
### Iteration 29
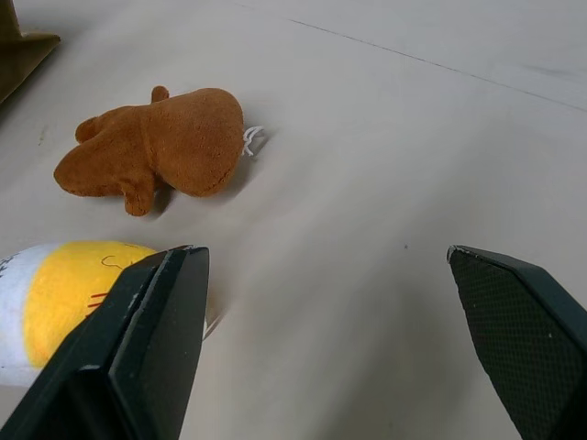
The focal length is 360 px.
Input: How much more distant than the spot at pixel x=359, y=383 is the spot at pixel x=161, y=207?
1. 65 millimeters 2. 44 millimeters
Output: 1
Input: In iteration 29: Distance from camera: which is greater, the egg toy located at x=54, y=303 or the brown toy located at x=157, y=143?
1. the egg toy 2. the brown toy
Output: 2
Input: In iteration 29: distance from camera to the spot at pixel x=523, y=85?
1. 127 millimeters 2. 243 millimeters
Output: 2

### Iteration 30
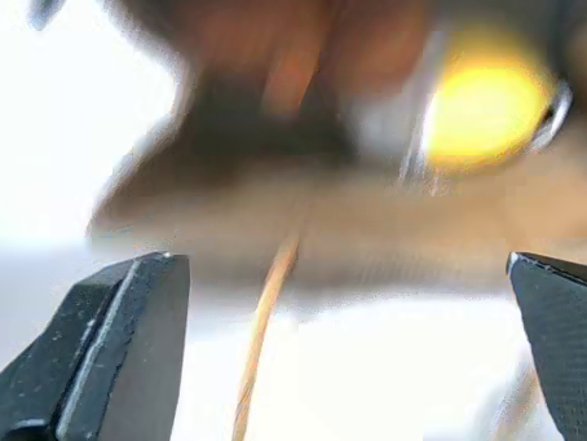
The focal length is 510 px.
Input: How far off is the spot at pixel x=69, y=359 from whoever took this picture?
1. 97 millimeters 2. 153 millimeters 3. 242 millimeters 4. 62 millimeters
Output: 4
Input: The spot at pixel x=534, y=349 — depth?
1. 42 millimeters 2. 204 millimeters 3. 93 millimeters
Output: 3
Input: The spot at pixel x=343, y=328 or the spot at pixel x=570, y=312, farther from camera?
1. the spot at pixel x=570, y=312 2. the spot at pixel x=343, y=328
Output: 2
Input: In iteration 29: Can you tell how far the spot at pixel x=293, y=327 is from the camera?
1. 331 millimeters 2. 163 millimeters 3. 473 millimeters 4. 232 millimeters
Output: 2
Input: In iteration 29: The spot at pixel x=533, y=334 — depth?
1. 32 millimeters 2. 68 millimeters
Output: 2
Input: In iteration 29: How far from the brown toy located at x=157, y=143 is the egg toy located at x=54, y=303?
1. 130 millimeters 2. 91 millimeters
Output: 2
